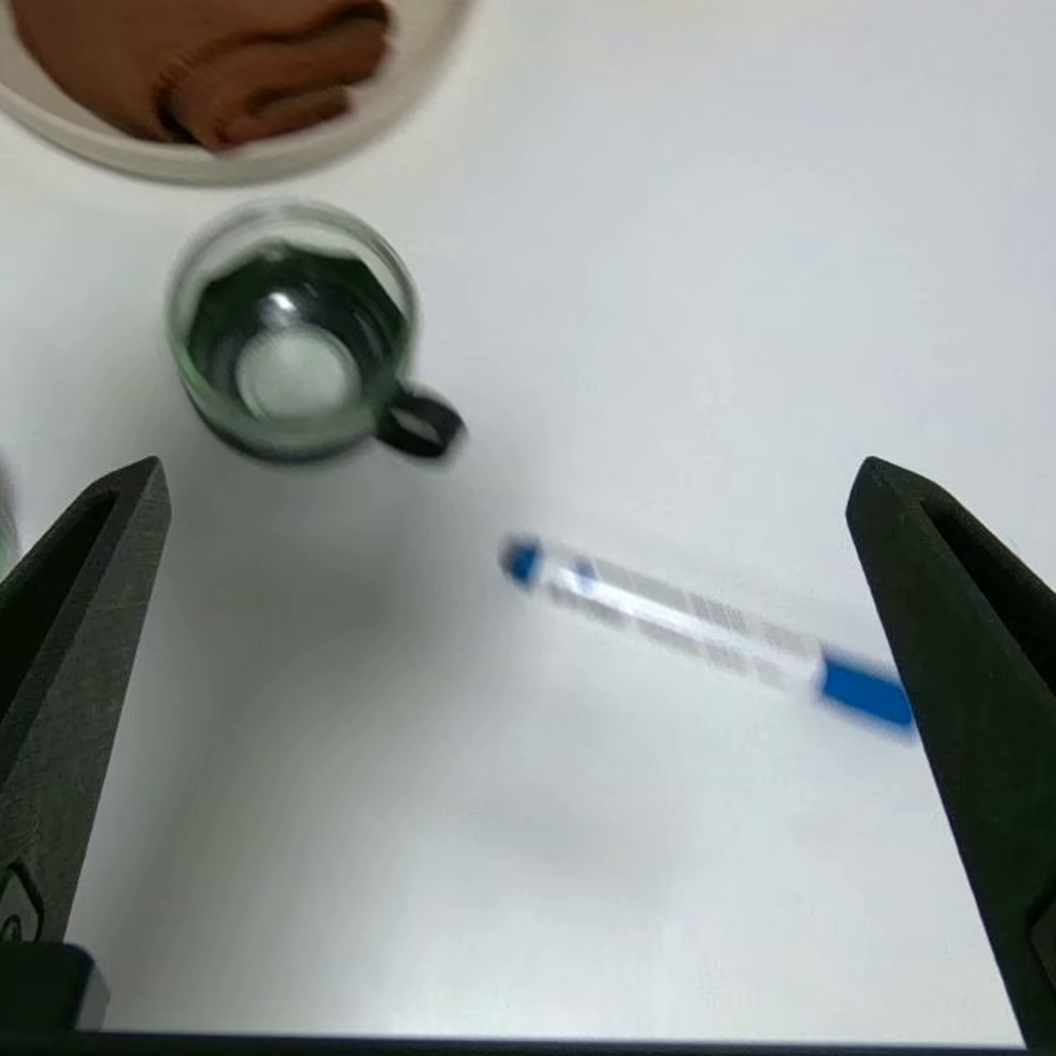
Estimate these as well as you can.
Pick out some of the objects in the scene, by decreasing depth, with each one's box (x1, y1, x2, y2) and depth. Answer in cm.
- brown cloth: [12, 0, 390, 151], 34.8 cm
- glass cup: [167, 201, 462, 462], 34.0 cm
- blue and white marker: [500, 535, 914, 727], 32.3 cm

